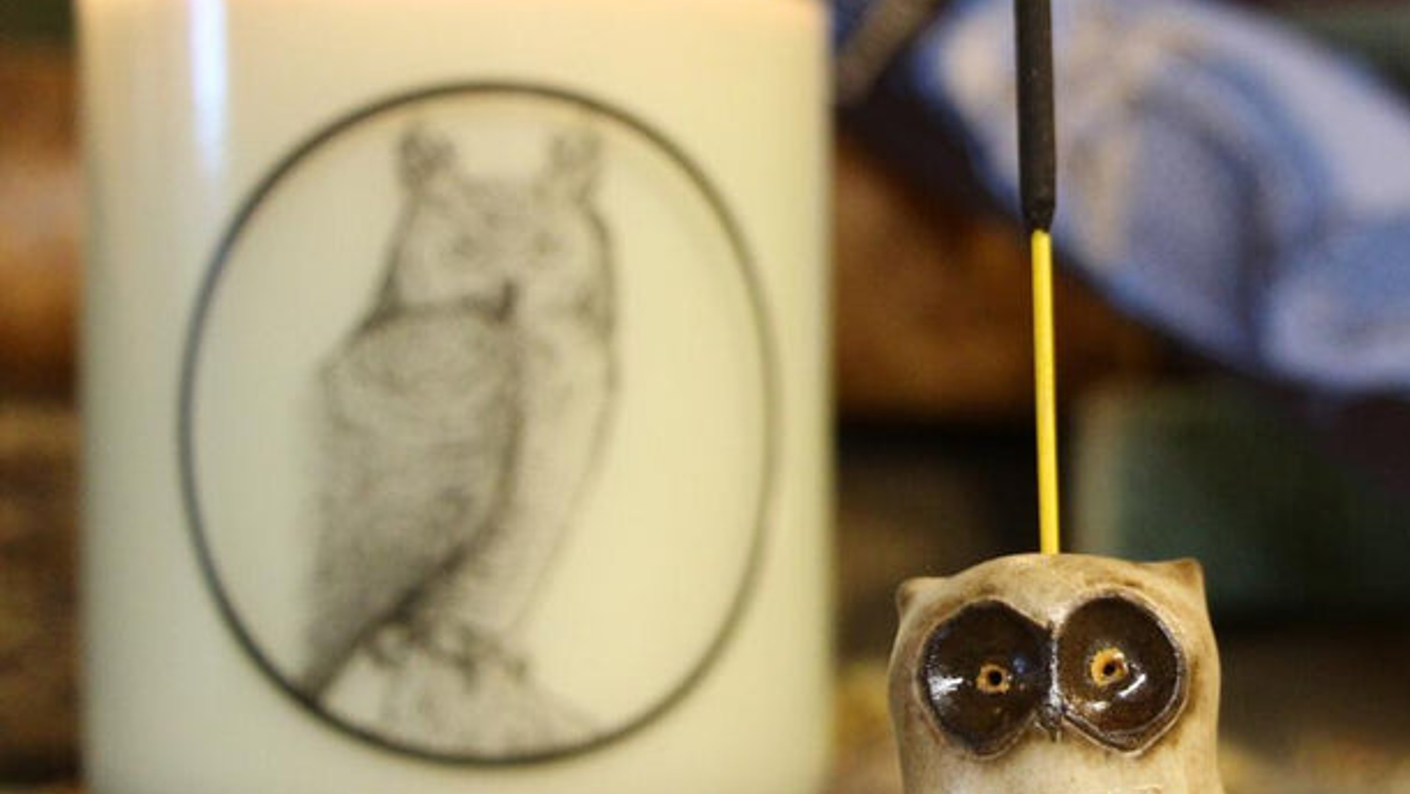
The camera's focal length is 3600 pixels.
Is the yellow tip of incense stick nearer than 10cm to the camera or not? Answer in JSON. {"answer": false}
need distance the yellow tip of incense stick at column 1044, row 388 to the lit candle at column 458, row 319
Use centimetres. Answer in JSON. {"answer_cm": 6.5}
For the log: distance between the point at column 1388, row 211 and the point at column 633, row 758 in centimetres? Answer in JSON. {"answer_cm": 14.1}
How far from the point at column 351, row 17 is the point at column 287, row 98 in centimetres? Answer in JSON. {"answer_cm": 0.9}
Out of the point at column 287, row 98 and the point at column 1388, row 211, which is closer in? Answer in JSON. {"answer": "point at column 287, row 98"}
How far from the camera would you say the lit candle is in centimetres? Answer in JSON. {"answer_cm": 32.5}
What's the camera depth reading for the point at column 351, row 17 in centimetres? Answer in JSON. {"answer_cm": 32.3}
